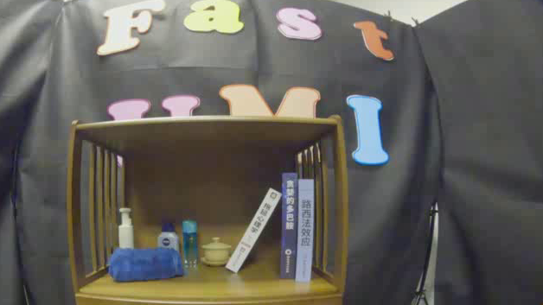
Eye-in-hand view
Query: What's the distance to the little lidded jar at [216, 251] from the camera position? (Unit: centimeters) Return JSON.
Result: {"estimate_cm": 70.6}
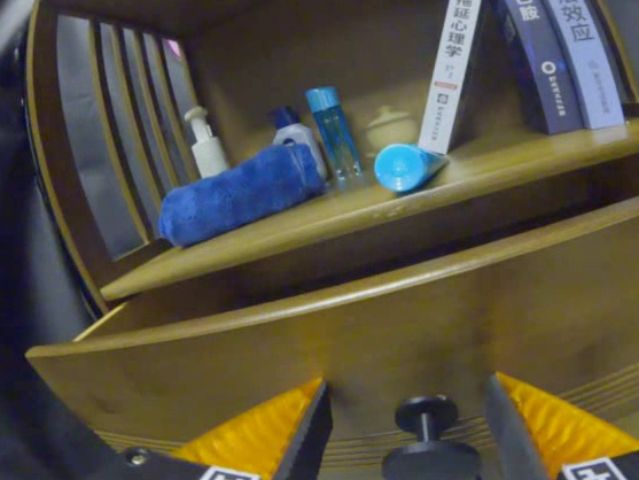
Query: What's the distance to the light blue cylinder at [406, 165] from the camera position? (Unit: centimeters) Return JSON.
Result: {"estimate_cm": 22.4}
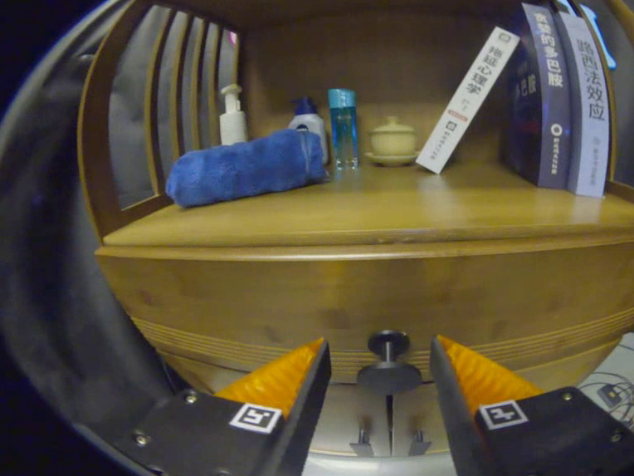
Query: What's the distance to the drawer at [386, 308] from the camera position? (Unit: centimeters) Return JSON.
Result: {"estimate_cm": 15.4}
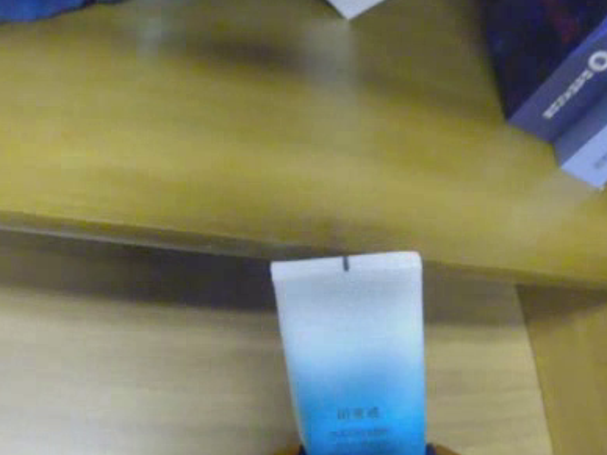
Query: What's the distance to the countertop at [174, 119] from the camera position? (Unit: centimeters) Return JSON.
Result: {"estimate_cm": 21.1}
